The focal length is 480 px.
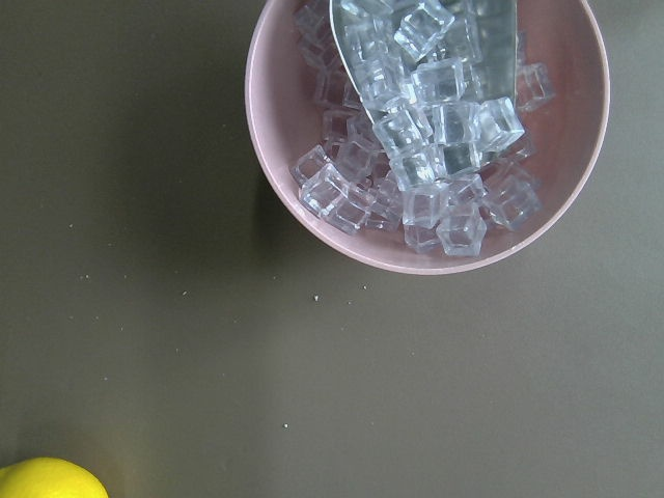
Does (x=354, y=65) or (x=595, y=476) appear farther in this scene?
(x=595, y=476)

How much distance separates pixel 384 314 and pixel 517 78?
18.6 centimetres

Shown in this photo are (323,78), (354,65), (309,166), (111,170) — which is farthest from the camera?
(111,170)

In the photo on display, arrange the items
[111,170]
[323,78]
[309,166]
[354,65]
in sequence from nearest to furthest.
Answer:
1. [354,65]
2. [309,166]
3. [323,78]
4. [111,170]

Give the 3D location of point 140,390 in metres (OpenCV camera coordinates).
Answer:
(-0.146, 0.108, 0.363)

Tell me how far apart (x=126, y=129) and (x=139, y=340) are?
0.521 feet

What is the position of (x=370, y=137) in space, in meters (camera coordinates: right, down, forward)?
(0.023, -0.069, 0.299)

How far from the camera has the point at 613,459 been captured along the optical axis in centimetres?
36.7

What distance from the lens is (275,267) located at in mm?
361

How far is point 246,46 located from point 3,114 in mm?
188

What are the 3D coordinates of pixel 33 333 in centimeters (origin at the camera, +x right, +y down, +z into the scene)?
(-22.6, 6.5, 36.1)

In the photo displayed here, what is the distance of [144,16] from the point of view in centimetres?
35.4

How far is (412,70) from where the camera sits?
268 millimetres

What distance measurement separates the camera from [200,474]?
0.366 meters

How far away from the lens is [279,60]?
0.950 ft

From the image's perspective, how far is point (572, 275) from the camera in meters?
0.363

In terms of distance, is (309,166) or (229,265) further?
(229,265)

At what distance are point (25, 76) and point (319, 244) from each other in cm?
25.1

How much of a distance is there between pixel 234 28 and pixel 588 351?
360 mm

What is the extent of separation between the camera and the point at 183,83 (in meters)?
0.356

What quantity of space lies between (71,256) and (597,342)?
0.403 m

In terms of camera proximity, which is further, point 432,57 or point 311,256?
point 311,256

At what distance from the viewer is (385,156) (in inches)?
11.83
